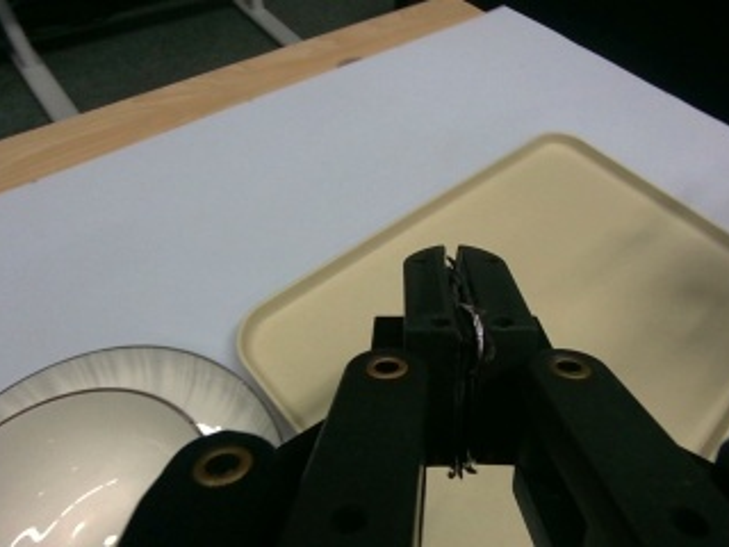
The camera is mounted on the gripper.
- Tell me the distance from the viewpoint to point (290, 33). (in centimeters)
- 173.9 centimeters
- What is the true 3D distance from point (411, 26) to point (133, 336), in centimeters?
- 52.3 centimeters
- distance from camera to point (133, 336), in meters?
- 0.335 meters
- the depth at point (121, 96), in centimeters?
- 151.1 centimeters
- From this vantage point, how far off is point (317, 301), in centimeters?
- 35.5 centimeters
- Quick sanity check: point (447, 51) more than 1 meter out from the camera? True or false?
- false
